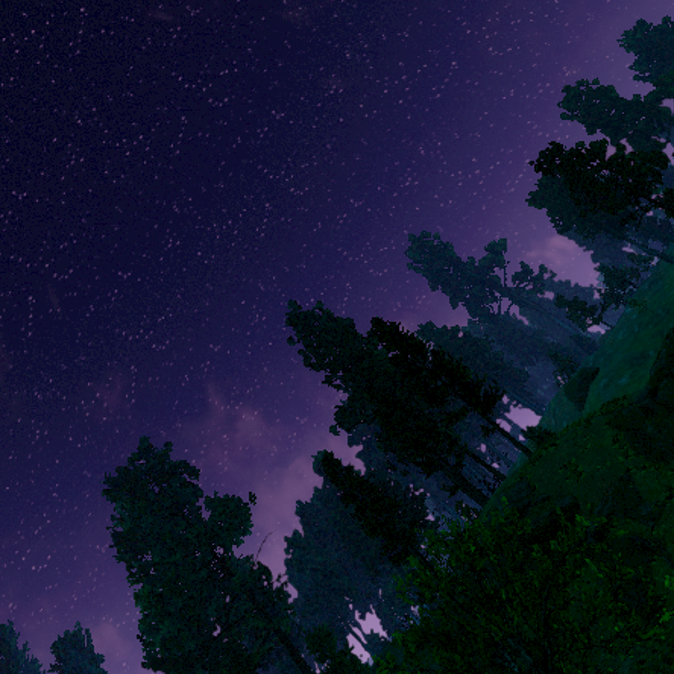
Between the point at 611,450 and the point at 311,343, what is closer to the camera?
the point at 611,450

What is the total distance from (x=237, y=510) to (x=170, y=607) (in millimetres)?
17032

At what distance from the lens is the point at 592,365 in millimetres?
80748

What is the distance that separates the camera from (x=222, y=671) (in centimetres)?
6974

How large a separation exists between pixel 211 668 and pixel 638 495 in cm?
6651

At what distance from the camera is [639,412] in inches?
1135

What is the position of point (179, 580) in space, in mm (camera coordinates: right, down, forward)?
(-22154, 33501, 67411)

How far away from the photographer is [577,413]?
3169 inches

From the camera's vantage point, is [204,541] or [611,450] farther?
[204,541]

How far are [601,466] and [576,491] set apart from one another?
196cm

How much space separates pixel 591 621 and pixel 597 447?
16.0m

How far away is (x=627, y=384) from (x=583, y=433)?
38.7 m

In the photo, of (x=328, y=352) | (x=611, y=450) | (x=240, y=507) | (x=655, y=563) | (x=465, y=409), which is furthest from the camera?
(x=240, y=507)

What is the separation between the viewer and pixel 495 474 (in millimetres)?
61003

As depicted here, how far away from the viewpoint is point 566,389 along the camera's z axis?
79.5m

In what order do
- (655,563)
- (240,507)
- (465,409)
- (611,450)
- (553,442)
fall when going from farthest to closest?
(240,507) → (465,409) → (553,442) → (611,450) → (655,563)

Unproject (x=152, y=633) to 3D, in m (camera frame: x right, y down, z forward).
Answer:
(-29.60, 46.62, 76.99)

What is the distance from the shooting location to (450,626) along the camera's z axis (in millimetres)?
38876

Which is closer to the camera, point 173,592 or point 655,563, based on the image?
point 655,563

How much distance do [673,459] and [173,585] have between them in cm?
6139

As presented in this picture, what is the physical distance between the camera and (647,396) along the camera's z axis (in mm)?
30383

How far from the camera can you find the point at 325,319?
73458 mm

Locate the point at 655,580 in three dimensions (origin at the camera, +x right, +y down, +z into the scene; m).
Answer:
(14.20, 10.95, 24.69)
